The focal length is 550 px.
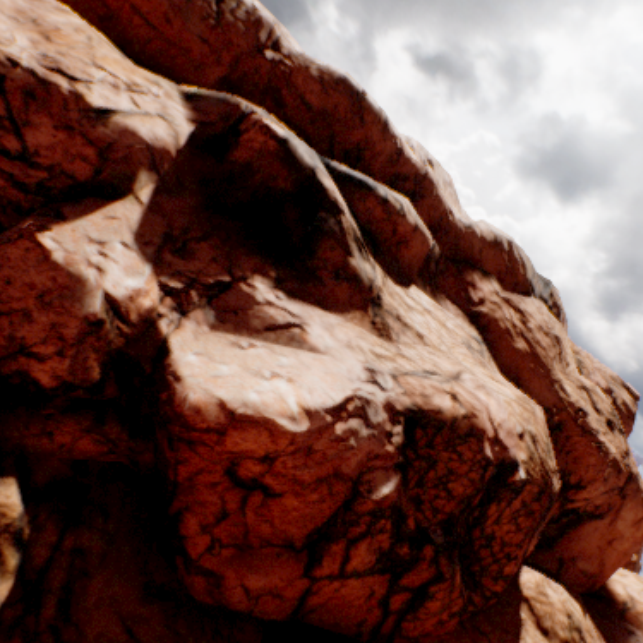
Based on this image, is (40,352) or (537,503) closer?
(40,352)

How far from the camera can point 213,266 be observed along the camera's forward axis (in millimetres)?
19123

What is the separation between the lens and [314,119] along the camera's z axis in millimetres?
27272

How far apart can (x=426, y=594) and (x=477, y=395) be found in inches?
282

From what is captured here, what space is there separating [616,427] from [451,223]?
57.0 ft

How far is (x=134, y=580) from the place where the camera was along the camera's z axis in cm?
1406

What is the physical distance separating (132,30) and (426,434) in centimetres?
2154

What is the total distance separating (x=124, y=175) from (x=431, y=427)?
12541 mm

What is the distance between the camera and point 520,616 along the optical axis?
21123mm

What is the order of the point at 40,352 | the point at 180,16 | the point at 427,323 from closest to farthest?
the point at 40,352
the point at 427,323
the point at 180,16

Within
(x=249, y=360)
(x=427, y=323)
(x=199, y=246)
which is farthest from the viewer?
(x=427, y=323)

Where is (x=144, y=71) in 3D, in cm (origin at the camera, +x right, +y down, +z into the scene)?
(-666, -954, 2352)

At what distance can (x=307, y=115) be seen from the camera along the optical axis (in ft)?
89.4

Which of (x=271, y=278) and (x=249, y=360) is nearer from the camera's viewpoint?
(x=249, y=360)

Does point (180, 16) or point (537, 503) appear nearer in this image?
point (537, 503)

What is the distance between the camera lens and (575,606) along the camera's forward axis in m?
23.9

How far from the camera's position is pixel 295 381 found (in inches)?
624

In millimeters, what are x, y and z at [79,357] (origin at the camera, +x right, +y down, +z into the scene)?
(-6124, 1020, 14925)

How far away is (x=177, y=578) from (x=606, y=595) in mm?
34950

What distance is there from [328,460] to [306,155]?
1282 centimetres

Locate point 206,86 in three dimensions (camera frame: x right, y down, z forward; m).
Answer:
(-5.04, -10.56, 27.29)

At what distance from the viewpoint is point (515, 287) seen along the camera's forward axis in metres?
33.0

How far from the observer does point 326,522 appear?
609 inches
